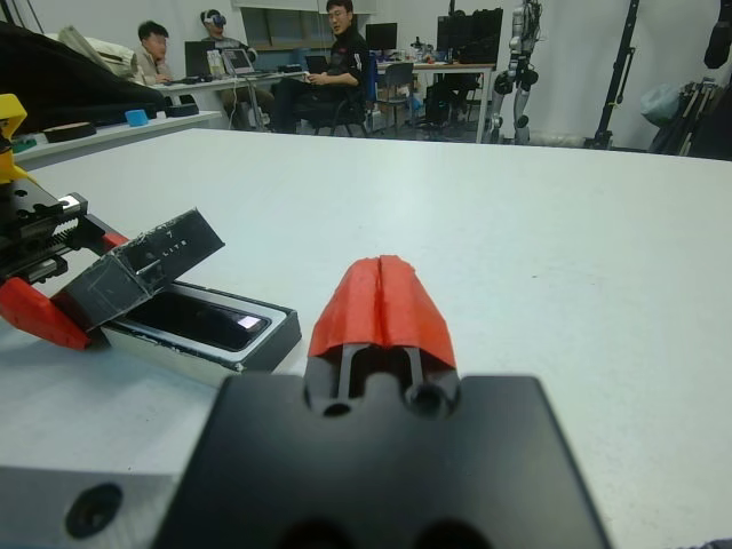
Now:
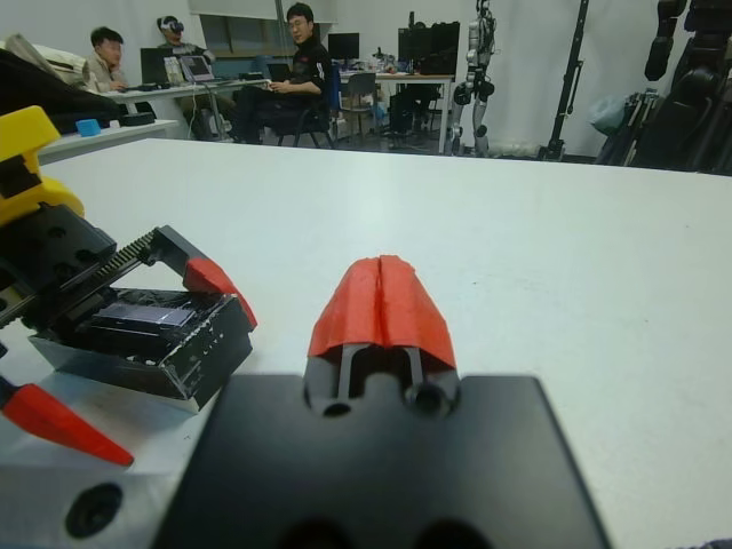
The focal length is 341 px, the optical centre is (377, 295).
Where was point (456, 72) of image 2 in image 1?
[498, 61]
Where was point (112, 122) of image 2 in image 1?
[159, 113]
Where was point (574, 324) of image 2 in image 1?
[643, 324]
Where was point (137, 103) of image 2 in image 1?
[181, 96]
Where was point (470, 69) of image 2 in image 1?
[513, 56]
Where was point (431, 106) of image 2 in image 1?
[469, 97]
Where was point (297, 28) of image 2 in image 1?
[337, 18]
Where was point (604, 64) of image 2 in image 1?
[658, 51]
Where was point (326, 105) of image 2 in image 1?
[362, 97]
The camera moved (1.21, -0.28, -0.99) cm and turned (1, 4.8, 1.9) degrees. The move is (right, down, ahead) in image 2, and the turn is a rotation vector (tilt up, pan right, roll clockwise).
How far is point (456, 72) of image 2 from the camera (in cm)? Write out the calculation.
Same point in image 1: (498, 61)
Lens distortion: small
Without the rotation = (498, 61) rotated by (-1, -4.8, -1.9) degrees = (458, 72)
Parallax in x = 458 - 456 = 2 px, too small to triangulate
Depth by eye: about 244.5 cm
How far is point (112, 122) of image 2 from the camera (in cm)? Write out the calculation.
Same point in image 1: (159, 113)
Lens distortion: small
Without the rotation = (159, 113) rotated by (-1, -4.8, -1.9) degrees = (112, 118)
Parallax in y = 118 - 122 = -4 px, too small to triangulate
Depth by eye: about 96.3 cm
